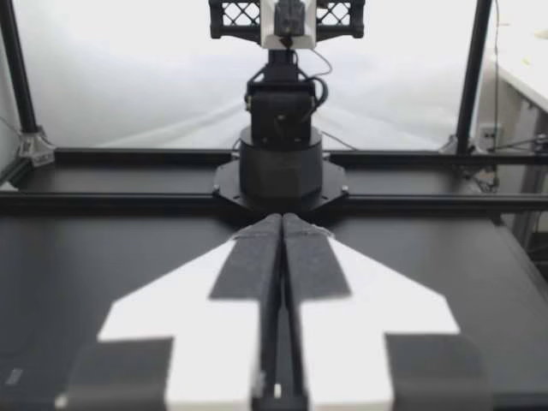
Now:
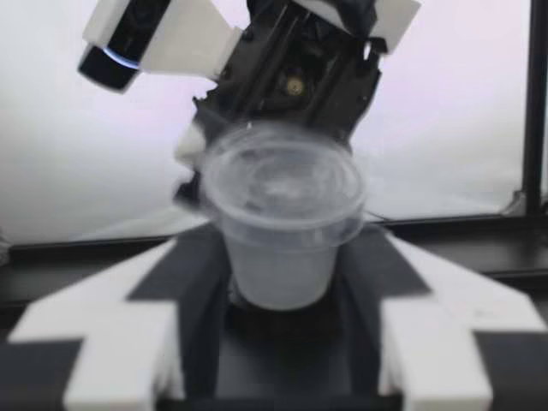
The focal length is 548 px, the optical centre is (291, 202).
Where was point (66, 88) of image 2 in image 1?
[96, 37]
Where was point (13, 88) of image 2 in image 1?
[53, 34]
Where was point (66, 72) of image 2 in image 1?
[97, 24]
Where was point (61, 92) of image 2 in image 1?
[92, 40]
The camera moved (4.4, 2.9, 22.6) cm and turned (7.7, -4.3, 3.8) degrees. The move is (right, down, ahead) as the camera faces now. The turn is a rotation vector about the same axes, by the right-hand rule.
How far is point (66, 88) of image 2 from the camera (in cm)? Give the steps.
Match in image 1: (96, 37)
Lens distortion: small
Corrected for the turn = (96, 37) rotated by (-7.7, 4.3, -3.8) degrees = (139, 129)
Parallax in x = 139 - 66 = 73 px
Pixels from centre = 139 - 291 = -152 px
Depth = (focal length × move right - pixels from centre × move ahead) / parallax = (548 × 4.4 - (-152) × 22.6) / 73 = (2411.2 - (-3435.2)) / 73 = 5846.4 / 73 = 80.1 cm
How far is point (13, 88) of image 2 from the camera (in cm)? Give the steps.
Match in image 1: (53, 34)
Lens distortion: small
Corrected for the turn = (53, 34) rotated by (-7.7, 4.3, -3.8) degrees = (99, 129)
Parallax in x = 99 - 13 = 86 px
Pixels from centre = 99 - 291 = -192 px
Depth = (focal length × move right - pixels from centre × move ahead) / parallax = (548 × 4.4 - (-192) × 22.6) / 86 = (2411.2 - (-4339.2)) / 86 = 6750.4 / 86 = 78.5 cm
